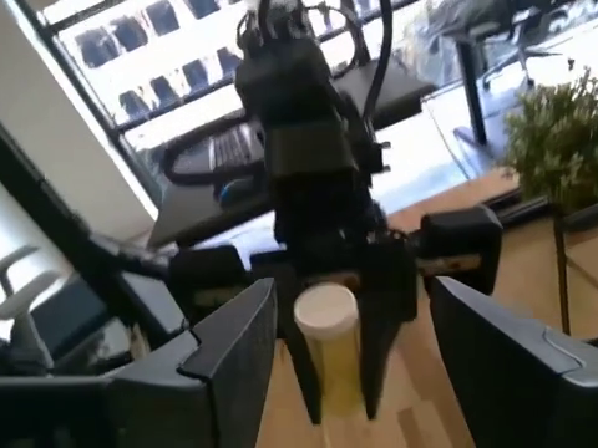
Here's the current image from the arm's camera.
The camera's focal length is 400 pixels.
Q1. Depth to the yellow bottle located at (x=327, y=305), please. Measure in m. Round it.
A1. 0.18 meters

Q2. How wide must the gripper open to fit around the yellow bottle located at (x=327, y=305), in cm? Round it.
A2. 2 centimeters

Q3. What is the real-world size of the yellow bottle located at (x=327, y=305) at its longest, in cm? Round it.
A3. 6 centimeters

